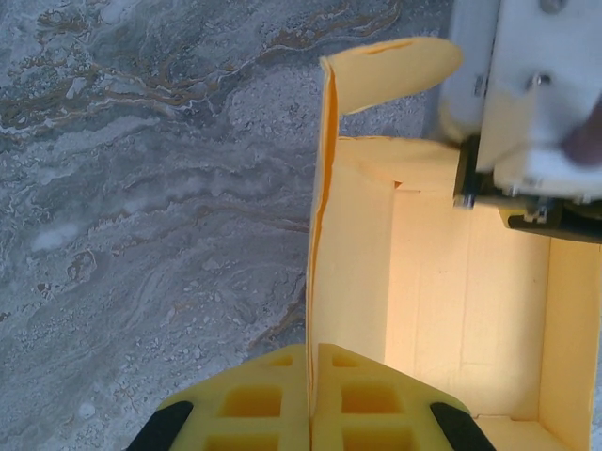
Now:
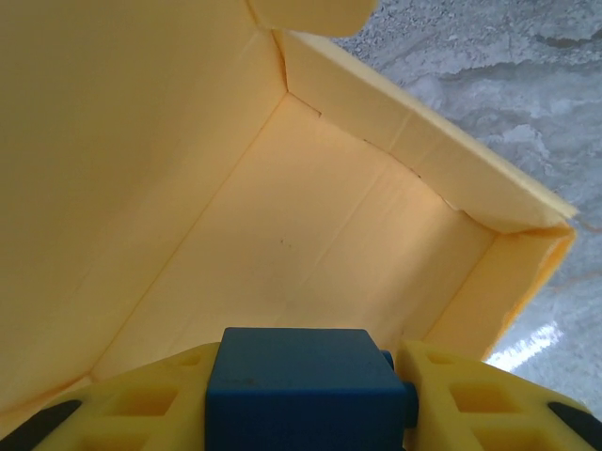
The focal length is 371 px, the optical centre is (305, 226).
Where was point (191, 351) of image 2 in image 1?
on the gripper
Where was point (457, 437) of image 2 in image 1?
on the gripper
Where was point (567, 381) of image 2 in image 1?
out of view
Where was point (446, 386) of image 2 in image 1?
on the gripper
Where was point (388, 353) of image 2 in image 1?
on the gripper
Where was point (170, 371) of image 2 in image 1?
on the gripper
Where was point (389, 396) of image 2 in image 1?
on the gripper
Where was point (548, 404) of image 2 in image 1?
on the gripper
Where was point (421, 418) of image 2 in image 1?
on the gripper
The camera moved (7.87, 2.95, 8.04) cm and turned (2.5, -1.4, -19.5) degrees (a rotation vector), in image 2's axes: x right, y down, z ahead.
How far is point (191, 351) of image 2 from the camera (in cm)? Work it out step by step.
Same point in image 1: it moves with the camera, so can't triangulate
Estimated depth ~ 8.4 cm
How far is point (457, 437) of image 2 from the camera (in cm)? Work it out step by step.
Same point in image 1: it moves with the camera, so can't triangulate
Estimated depth ~ 5.4 cm
